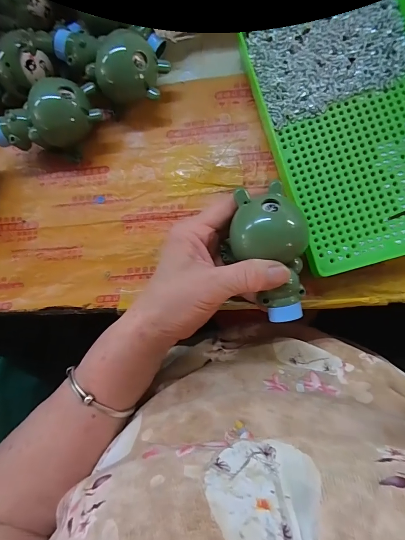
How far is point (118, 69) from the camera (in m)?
0.288
